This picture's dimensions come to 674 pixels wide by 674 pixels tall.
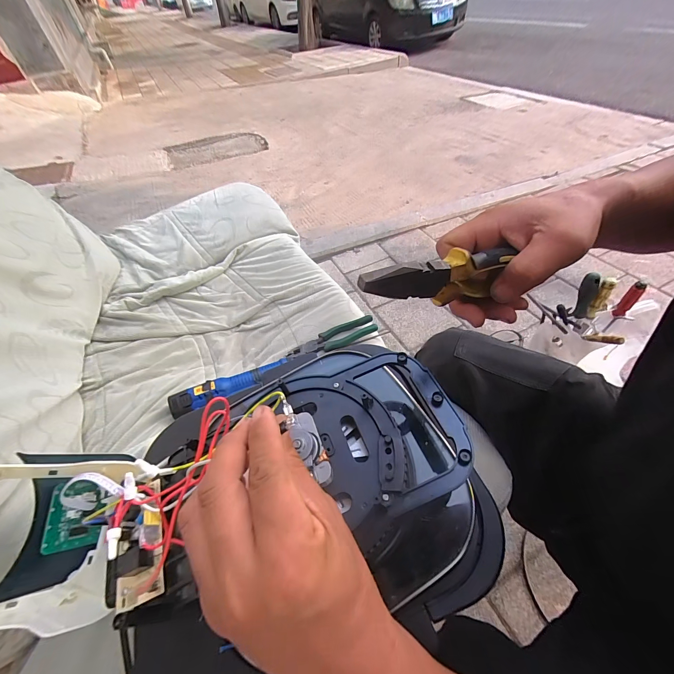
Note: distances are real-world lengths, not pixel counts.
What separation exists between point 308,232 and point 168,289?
0.937 metres

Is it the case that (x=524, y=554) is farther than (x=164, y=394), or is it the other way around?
(x=524, y=554)

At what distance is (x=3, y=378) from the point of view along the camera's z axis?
1.502ft

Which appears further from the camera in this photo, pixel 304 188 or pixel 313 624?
pixel 304 188

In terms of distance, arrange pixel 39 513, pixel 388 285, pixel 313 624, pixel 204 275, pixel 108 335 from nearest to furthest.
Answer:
pixel 313 624 < pixel 388 285 < pixel 39 513 < pixel 108 335 < pixel 204 275

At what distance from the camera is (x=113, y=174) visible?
6.601ft

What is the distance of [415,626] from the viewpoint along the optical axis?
9.80 inches

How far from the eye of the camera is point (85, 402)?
59.8cm

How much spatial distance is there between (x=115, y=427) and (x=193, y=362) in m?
0.188

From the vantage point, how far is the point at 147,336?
70.5cm

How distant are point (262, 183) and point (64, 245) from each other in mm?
1526

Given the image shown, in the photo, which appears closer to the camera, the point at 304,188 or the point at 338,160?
the point at 304,188

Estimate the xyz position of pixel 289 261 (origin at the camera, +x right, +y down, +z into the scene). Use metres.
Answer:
(-0.129, -0.204, 0.842)

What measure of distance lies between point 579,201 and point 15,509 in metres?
0.647

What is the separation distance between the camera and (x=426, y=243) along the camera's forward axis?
1466 millimetres

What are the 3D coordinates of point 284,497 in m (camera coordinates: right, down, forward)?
(-0.028, 0.085, 0.165)

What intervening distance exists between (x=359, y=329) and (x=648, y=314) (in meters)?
0.677

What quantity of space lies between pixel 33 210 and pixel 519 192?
2053 millimetres

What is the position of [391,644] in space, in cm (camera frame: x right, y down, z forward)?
(2.9, 16.7, 16.9)

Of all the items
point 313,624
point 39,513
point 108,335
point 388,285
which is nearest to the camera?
point 313,624

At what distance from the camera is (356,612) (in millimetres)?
160

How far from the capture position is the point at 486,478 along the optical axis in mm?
440

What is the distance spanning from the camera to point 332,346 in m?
0.652
